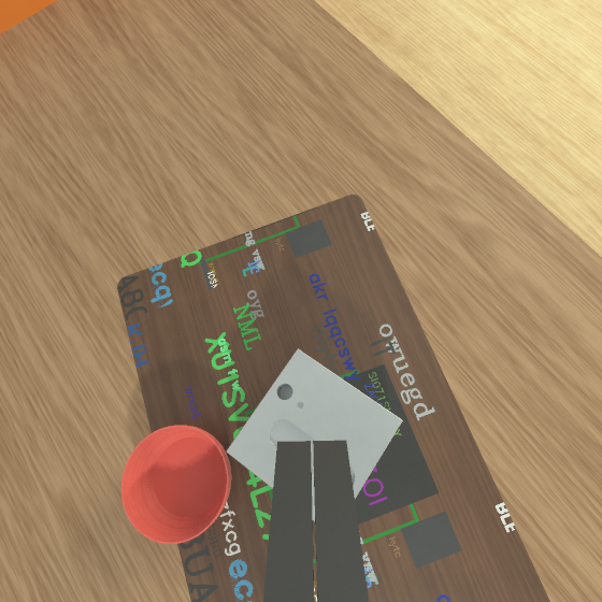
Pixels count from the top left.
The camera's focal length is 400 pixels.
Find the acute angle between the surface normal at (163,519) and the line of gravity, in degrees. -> 62
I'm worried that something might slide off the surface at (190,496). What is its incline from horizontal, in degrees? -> 0
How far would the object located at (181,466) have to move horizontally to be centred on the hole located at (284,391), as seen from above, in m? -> 0.13
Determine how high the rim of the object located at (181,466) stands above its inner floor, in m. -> 0.04
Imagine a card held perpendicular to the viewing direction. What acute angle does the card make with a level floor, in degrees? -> 17
